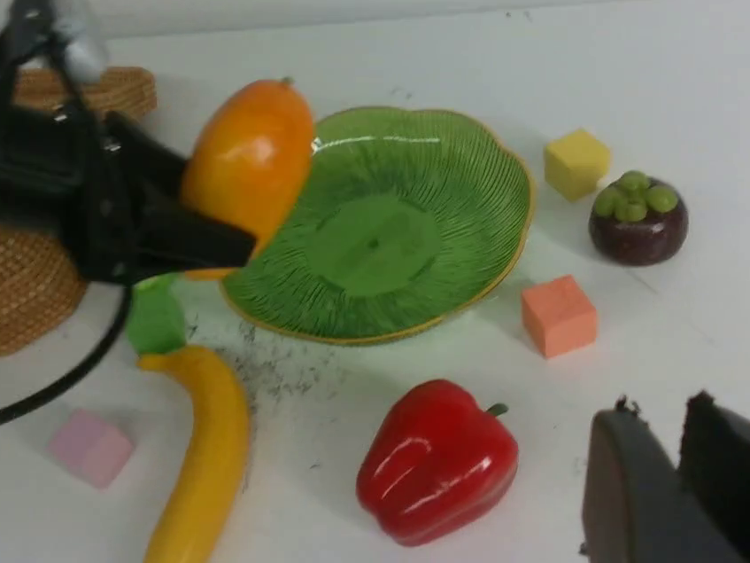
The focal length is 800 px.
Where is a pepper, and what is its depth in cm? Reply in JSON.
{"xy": [437, 462], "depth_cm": 42.9}
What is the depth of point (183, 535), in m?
0.467
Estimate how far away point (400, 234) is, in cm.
63.8
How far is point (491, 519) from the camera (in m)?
0.467
